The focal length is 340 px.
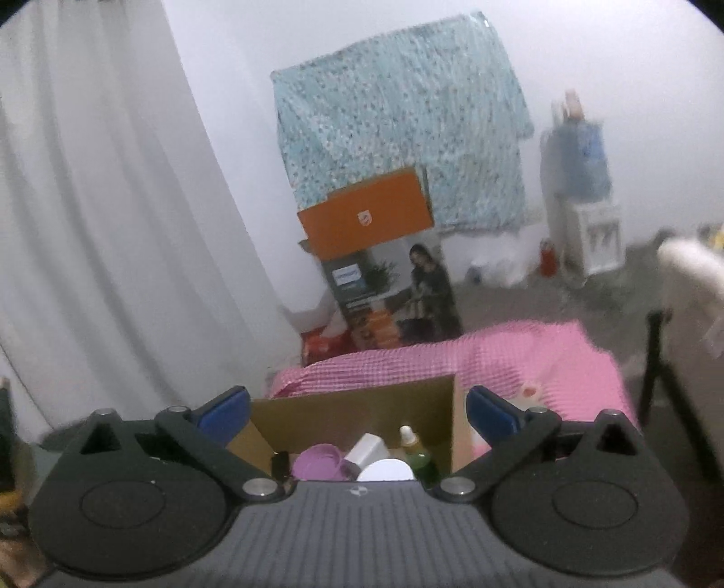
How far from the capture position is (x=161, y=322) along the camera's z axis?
1.164 meters

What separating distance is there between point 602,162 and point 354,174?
123.0 cm

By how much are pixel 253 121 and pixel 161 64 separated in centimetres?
59.8

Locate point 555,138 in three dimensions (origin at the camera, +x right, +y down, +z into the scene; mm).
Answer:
(905, -797, 1241)

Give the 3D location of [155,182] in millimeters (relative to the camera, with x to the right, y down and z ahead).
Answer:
(-859, -530, 1157)

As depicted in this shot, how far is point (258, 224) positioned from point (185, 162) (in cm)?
44.9

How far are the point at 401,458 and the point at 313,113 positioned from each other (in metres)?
1.682

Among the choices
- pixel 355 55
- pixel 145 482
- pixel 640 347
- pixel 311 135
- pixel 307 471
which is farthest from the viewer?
pixel 311 135

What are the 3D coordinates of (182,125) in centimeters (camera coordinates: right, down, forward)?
(-76.4, -78.6, 114.6)

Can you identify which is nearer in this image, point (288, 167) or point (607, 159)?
point (607, 159)

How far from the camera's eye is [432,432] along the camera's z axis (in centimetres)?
38.1

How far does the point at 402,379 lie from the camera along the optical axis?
1.710 feet

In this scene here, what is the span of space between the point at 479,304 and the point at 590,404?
1.226 m

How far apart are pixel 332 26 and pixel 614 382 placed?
1.856 meters

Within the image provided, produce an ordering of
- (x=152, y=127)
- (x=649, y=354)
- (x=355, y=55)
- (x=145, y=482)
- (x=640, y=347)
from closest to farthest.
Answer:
(x=145, y=482)
(x=649, y=354)
(x=640, y=347)
(x=152, y=127)
(x=355, y=55)

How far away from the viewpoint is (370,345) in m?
1.312

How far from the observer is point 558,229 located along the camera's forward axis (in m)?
1.496

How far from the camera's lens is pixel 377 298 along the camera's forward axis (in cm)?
121.8

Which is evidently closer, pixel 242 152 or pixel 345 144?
pixel 242 152

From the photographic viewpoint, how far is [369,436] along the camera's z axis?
38.6cm

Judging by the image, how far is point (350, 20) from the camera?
1.241 metres

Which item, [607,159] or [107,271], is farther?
[607,159]

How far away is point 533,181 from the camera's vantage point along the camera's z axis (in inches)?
56.76
